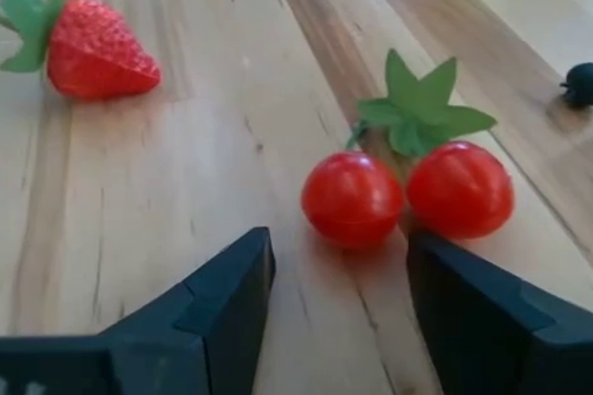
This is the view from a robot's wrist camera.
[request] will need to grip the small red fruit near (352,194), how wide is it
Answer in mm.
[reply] I'd estimate 26 millimeters.
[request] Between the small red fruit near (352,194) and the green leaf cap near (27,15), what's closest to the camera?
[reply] The small red fruit, I think.
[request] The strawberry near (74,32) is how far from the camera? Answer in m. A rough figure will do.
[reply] 0.14 meters from the camera.
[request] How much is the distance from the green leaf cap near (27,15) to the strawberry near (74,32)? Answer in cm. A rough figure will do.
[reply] Estimated: 2 centimeters.
